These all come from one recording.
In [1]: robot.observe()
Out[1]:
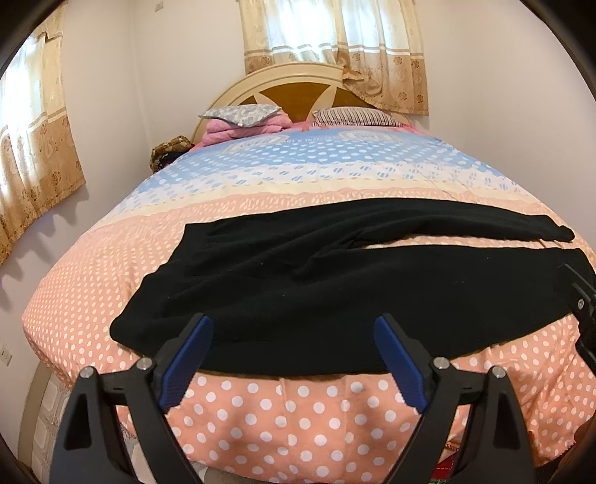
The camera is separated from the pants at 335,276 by 24.2cm.
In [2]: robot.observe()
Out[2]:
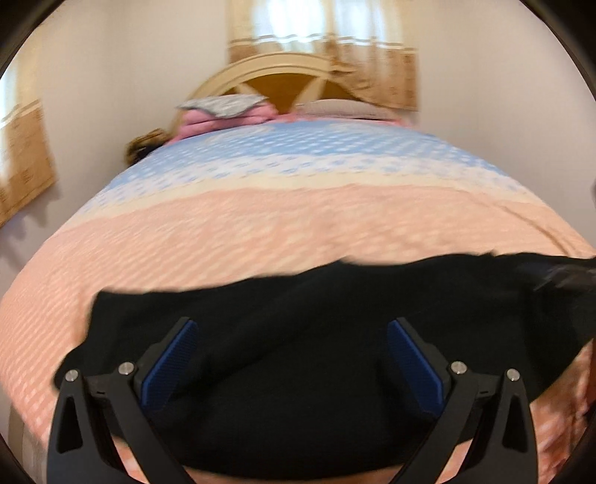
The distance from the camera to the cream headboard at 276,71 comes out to 130.7cm.
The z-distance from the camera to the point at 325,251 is 24.8cm.
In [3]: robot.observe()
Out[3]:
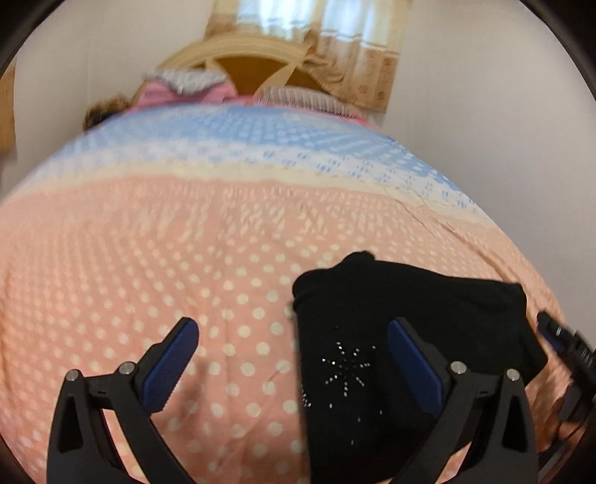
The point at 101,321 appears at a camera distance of 14.2cm.
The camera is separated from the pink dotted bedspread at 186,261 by 21.9cm.
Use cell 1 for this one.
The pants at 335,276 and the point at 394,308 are 7.3cm apart.
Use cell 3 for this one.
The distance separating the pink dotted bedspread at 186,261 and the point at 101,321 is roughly 10.9cm.
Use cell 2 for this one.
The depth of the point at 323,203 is 33.0cm.
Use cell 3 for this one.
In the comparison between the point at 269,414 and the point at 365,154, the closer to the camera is the point at 269,414.
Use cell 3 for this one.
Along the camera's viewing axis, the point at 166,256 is 21.7cm out.
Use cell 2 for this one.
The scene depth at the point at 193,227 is 30.4cm.
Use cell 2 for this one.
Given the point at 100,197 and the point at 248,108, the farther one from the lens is the point at 248,108.
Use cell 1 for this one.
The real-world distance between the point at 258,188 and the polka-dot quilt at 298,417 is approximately 47.7cm.
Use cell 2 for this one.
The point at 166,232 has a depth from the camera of 29.9cm.
